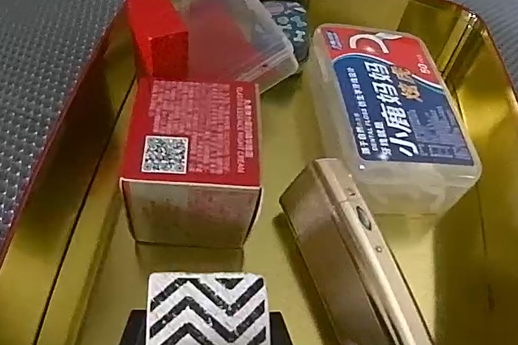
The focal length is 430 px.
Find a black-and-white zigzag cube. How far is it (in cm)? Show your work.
Position in the image: (209, 331)
Edges: (145, 332), (270, 332)
Size in the image = 270 - 145 = 125 px
True size ≈ 2.9 cm
Distance = focal length × true size / size in the image = 430 × 2.9 / 125 = 10.0 cm
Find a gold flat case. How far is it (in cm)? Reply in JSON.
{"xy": [356, 278], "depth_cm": 13.0}
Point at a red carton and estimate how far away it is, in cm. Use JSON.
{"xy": [195, 152], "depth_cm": 12.7}
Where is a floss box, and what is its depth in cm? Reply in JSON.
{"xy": [395, 116], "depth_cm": 15.2}
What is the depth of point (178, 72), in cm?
14.7
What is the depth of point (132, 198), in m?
0.129
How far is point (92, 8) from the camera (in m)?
0.248
